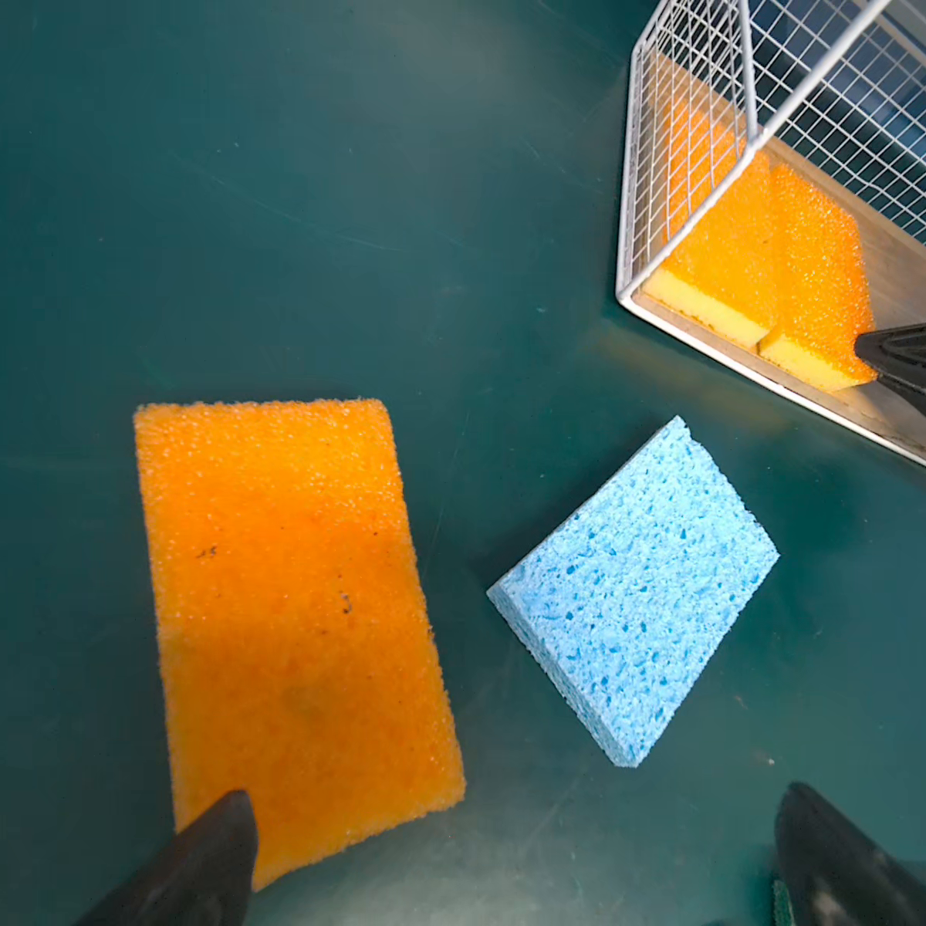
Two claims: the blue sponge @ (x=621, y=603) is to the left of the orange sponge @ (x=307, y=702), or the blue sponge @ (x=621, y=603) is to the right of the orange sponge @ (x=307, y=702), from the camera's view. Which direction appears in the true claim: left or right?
right

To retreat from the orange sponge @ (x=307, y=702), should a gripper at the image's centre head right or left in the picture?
right

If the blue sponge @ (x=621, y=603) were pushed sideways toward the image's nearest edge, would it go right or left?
right

